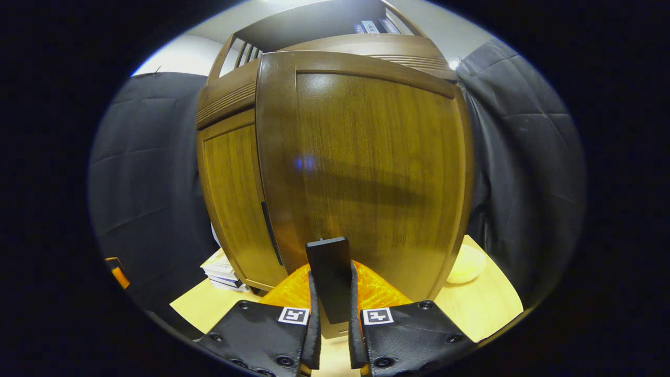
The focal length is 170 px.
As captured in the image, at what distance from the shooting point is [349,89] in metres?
0.103

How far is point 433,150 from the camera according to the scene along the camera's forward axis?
112mm

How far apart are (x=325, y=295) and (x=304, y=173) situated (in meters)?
0.104

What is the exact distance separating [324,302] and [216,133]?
0.229m

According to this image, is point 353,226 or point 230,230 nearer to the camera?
point 353,226

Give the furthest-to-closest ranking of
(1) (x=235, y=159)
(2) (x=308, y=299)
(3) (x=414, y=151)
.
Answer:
(1) (x=235, y=159), (3) (x=414, y=151), (2) (x=308, y=299)

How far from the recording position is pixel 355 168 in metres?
0.123

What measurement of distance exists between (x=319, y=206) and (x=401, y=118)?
0.101 m

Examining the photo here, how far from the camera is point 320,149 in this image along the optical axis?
0.119 metres

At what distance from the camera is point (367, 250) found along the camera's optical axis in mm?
147

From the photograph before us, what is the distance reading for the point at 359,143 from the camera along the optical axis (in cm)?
11.7

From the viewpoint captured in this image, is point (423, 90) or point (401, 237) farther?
point (401, 237)

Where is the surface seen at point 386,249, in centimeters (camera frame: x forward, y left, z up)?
(14.5, -4.8, -6.1)

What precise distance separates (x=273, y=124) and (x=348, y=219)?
10.0 centimetres

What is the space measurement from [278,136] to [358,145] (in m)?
0.057

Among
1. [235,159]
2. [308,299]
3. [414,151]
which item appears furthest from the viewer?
[235,159]

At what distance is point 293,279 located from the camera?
93 millimetres

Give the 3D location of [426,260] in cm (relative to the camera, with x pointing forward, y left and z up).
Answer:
(14.8, -9.7, -8.3)

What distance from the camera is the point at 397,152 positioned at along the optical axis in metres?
0.116

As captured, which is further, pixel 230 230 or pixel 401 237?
pixel 230 230

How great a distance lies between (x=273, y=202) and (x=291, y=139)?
5.1 centimetres

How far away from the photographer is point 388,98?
10.3 cm

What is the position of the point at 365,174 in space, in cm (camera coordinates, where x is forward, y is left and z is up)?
(12.4, -2.2, 1.6)
